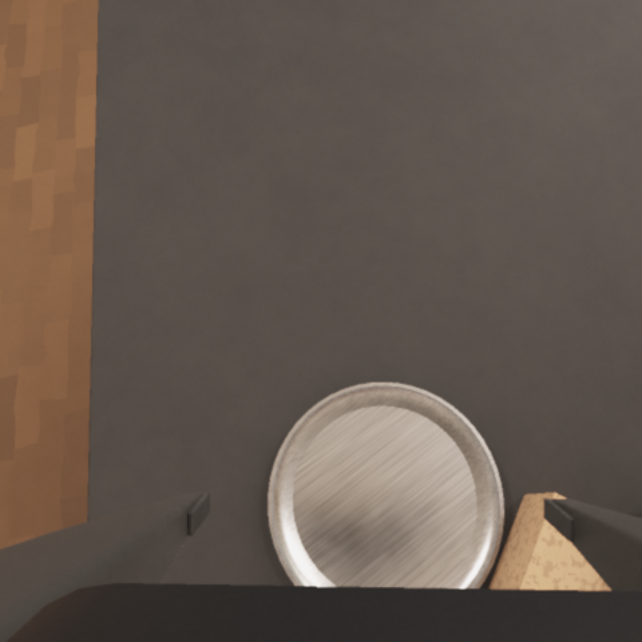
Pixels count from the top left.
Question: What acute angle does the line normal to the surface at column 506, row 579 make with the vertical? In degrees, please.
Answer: 90 degrees

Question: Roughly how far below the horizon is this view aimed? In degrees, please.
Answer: 69 degrees

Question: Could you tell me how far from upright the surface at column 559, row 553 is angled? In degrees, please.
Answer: 90 degrees

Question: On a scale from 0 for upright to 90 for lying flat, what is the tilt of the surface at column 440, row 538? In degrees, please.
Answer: 90 degrees

